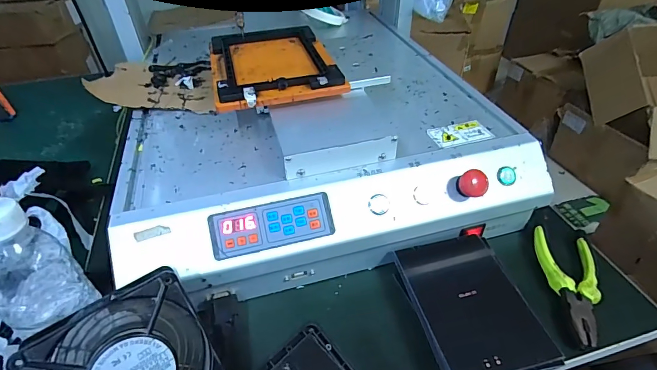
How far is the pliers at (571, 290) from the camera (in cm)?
39.9
